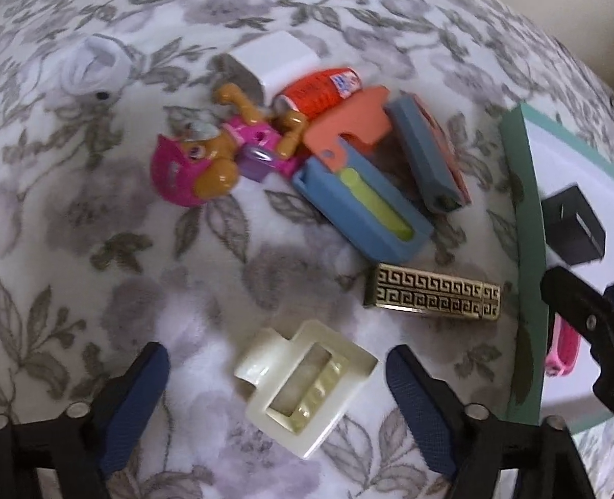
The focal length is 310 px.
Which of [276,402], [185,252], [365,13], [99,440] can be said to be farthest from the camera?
[365,13]

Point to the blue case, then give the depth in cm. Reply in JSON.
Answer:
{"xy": [364, 211], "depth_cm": 14.2}

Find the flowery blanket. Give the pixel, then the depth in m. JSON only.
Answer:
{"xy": [29, 186], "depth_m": 0.136}

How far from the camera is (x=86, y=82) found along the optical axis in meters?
0.160

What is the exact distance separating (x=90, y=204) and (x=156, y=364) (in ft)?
0.347

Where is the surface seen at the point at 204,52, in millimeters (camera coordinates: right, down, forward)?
(-67, -137, 177)

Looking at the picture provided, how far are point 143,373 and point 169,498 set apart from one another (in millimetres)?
92

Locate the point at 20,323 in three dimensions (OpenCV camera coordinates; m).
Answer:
(-0.159, 0.041, 0.116)

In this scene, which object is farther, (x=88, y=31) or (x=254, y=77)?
(x=88, y=31)

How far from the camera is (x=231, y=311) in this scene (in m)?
0.139

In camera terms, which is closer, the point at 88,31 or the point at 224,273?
the point at 224,273

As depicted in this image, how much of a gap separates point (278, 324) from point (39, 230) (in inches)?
5.82

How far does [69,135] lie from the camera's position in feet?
0.487

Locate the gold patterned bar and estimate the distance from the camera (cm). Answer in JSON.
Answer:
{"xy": [434, 299], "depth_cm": 14.0}

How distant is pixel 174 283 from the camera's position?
138 millimetres

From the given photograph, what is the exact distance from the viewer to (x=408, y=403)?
0.298 ft

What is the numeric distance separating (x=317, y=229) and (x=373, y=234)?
2.9 centimetres

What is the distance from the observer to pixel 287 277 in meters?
0.148

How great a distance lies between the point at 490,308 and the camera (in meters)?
0.145

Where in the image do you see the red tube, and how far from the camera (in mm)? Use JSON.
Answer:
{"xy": [318, 92], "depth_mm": 156}

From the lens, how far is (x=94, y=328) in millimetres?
126

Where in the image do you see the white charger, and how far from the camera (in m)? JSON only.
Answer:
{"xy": [272, 64], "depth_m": 0.151}

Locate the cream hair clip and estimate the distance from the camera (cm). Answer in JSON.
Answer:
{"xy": [303, 389], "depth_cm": 12.7}
